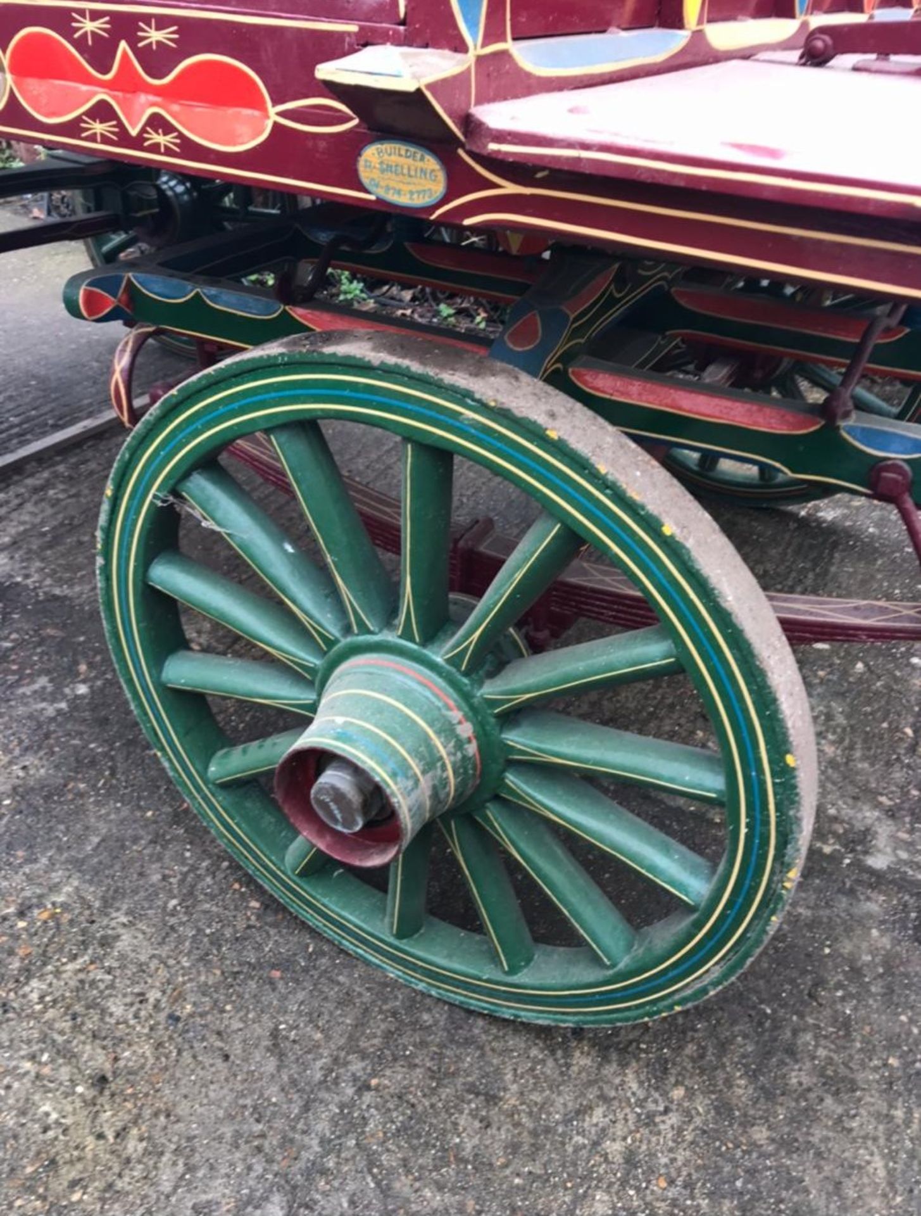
- width (the wheel hub) (metres): 0.2
- the green wheel spoke @ <616, 754> distance from viewpoint (metres): 1.5
- length of the wheel rim @ <466, 670> (metres): 0.9
